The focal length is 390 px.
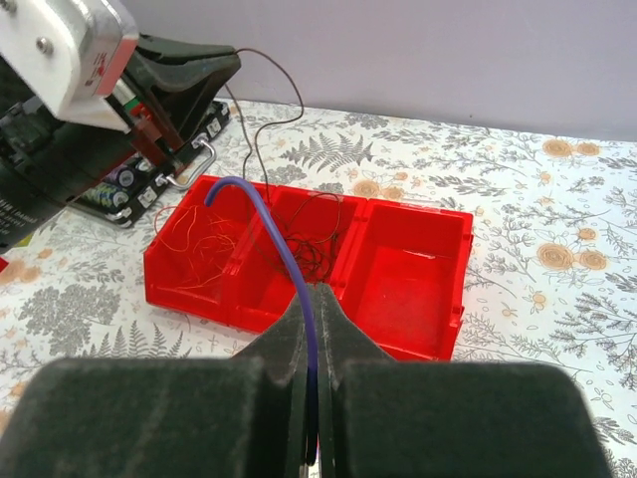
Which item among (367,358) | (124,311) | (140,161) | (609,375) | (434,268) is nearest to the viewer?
(367,358)

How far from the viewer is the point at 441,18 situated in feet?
1.74

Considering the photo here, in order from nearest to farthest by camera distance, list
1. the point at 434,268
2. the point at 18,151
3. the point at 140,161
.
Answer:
1. the point at 18,151
2. the point at 434,268
3. the point at 140,161

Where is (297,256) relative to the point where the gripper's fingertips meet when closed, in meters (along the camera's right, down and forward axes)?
(-0.027, -0.002, 0.361)

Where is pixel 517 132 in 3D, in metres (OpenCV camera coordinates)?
(0.312, -0.174, 0.610)

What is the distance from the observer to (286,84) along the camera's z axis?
71.7 centimetres

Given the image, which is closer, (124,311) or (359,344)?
(359,344)

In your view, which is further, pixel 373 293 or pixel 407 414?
pixel 373 293

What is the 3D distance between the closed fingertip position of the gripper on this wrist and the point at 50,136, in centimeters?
17.6

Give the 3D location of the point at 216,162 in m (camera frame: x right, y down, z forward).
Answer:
(-0.178, -0.140, 0.680)

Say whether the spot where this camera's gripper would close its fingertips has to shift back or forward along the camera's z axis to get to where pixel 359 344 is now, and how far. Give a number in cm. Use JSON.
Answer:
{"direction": "back", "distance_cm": 6.0}

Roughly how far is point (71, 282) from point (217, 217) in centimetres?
23.7

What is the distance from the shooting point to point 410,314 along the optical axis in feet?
1.48

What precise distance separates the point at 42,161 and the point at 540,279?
1.597 feet

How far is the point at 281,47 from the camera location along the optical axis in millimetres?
655

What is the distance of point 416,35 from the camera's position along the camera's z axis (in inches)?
22.06

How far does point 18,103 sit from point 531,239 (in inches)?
20.46

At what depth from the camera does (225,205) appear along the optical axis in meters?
0.55

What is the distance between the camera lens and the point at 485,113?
620 mm

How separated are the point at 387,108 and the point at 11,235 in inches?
23.22

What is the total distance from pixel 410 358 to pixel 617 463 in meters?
0.20

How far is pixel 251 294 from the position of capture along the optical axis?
464 millimetres

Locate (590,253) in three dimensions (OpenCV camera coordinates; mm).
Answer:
(327, 12, 466)

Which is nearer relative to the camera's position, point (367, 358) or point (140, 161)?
point (367, 358)

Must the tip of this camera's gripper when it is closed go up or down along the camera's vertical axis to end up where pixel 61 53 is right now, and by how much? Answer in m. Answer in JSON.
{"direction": "up", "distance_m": 0.091}

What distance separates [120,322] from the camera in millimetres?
510

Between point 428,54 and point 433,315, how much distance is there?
38.7 cm
